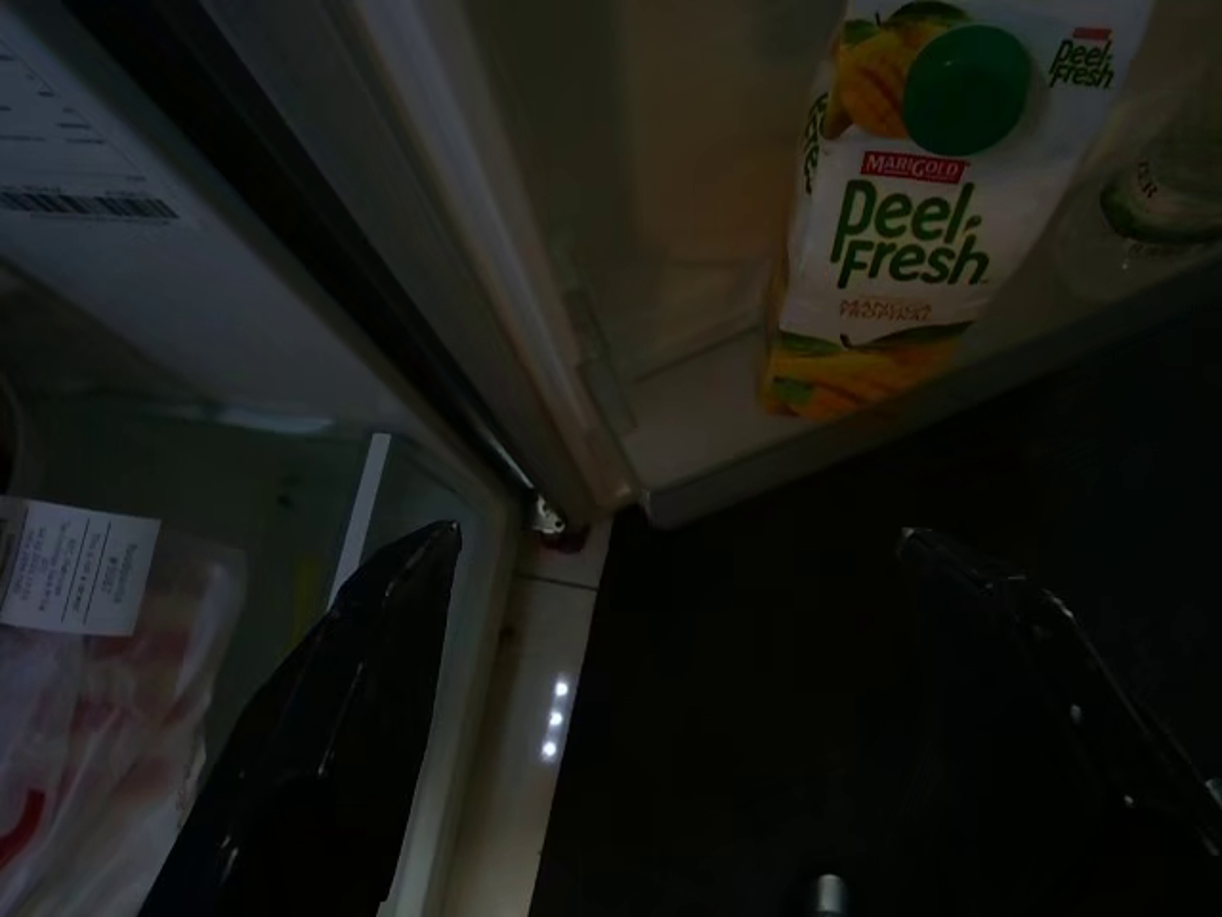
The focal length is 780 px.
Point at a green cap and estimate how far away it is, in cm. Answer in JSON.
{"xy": [969, 77], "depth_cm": 15.9}
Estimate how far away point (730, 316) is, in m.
0.377
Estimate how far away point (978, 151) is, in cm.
17.1
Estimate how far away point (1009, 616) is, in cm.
7.9
